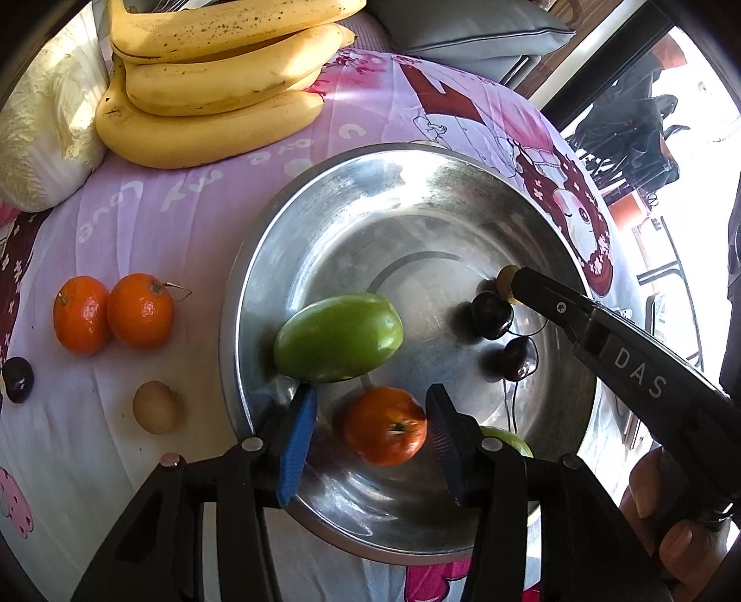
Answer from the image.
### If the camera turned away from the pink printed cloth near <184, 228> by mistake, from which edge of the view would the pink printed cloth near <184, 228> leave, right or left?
left

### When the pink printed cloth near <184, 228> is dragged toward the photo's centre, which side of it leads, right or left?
right

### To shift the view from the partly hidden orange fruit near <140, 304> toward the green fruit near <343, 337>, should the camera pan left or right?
right

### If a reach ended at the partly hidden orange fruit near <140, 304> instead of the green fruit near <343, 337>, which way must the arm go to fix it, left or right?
right

